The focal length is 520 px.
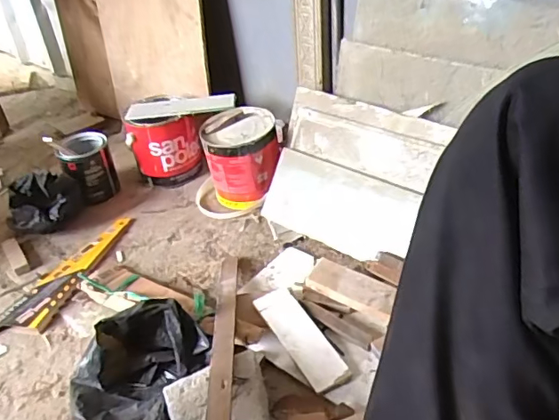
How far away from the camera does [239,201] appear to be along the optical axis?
1.045 m

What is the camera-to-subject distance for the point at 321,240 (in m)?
0.946

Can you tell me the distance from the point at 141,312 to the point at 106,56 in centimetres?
85.0

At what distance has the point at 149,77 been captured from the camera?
1.237m

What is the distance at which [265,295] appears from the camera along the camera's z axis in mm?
821

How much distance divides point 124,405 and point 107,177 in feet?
1.756

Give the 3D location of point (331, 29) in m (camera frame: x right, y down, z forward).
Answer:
(0.094, -0.328, 0.952)

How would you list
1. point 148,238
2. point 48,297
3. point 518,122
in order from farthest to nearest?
point 148,238 → point 48,297 → point 518,122

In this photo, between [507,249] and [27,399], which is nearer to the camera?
[507,249]

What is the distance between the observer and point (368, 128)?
0.908 metres

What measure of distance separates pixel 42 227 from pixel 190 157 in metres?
0.329

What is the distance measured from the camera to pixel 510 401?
34.9 centimetres

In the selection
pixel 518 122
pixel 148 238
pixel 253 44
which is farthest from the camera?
pixel 253 44

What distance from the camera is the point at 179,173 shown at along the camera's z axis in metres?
1.138

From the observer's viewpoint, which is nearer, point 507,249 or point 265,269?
point 507,249

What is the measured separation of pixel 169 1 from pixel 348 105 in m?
0.441

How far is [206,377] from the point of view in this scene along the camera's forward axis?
2.216 feet

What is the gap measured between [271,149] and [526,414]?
2.295ft

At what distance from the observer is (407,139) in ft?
2.859

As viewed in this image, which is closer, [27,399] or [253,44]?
[27,399]

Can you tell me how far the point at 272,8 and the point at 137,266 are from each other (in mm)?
612

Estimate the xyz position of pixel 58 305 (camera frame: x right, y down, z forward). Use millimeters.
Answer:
(-373, 161, 880)

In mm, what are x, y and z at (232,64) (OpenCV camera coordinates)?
(-113, -349, 1252)
